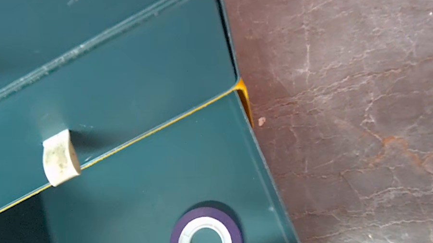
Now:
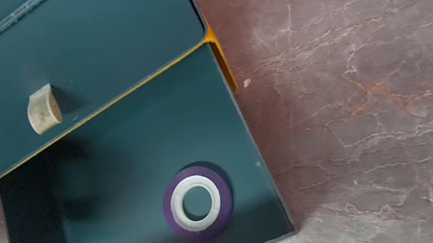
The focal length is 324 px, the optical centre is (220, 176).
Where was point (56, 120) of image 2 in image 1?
[75, 172]
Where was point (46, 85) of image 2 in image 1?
[64, 132]
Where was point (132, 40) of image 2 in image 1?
[163, 89]
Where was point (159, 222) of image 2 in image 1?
out of view
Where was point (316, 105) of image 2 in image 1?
[332, 153]
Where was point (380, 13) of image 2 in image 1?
[400, 65]
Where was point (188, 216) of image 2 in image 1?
out of view
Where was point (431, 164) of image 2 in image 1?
out of view
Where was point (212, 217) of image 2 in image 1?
out of view
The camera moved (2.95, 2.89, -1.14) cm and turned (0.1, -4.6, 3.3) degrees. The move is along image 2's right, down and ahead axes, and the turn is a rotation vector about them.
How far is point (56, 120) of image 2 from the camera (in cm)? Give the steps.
Same point in image 1: (75, 172)
Lens distortion: small
Without the rotation = (75, 172) rotated by (-0.1, 4.6, -3.3) degrees = (105, 180)
Disparity in y = 180 - 120 = 60 px
Pixels from centre = 180 - 176 = 4 px
Depth = (focal length * move down - pixels from centre * move ahead) / disparity = (324 * 2.89 - 4 * (-1.14)) / 60 = (936.36 - (-4.56)) / 60 = 940.92 / 60 = 15.7 cm
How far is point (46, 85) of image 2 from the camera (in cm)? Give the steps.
Same point in image 1: (64, 132)
Lens distortion: small, but non-square pixels can throw off triangulation
Estimated depth ~ 16.9 cm
